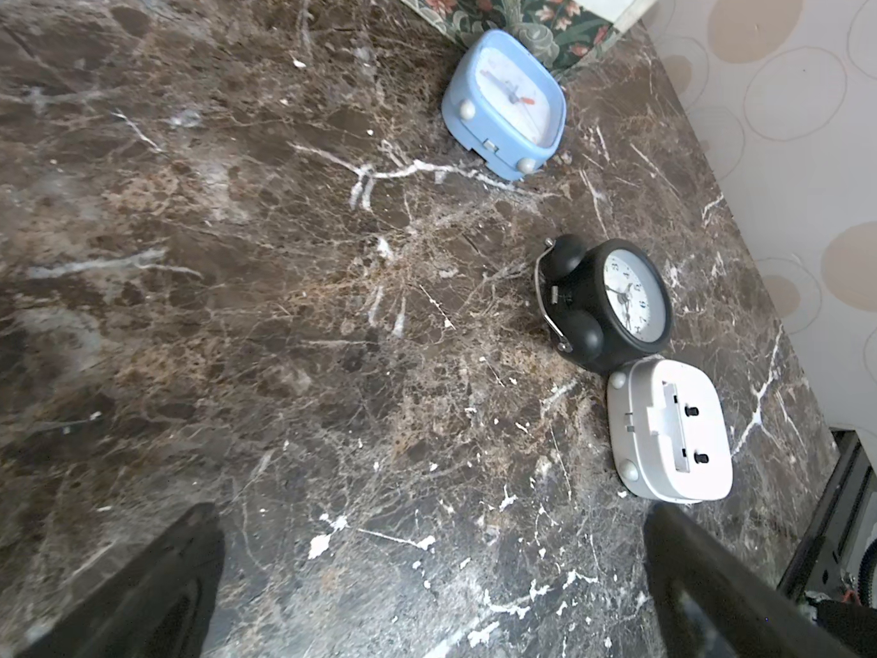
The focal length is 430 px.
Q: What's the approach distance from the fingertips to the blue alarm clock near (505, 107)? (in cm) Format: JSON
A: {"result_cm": 26.4}
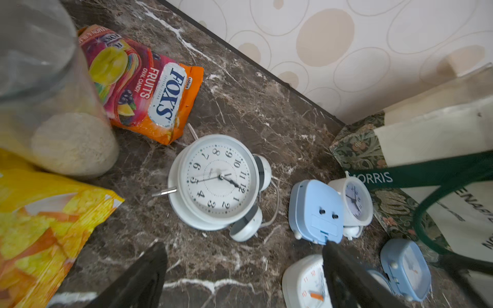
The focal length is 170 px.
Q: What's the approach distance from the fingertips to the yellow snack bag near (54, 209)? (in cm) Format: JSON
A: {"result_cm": 4.7}
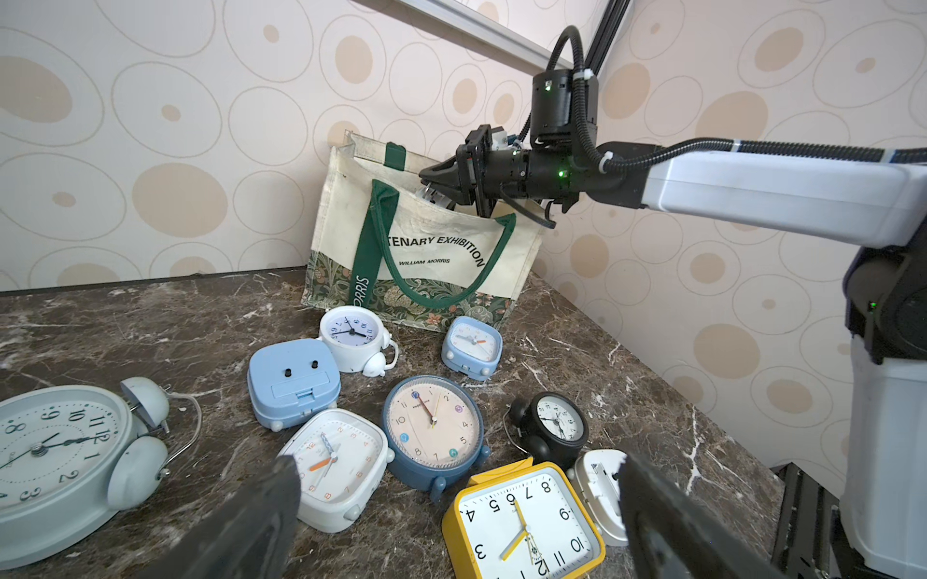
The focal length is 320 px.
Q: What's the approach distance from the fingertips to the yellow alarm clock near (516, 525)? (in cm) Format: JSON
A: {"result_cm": 12.9}
